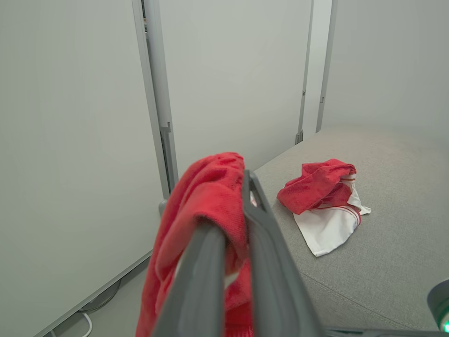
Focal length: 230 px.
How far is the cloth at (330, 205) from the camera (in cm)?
42.8
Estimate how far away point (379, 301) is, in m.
0.342
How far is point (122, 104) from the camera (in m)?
0.597
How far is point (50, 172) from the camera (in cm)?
49.8
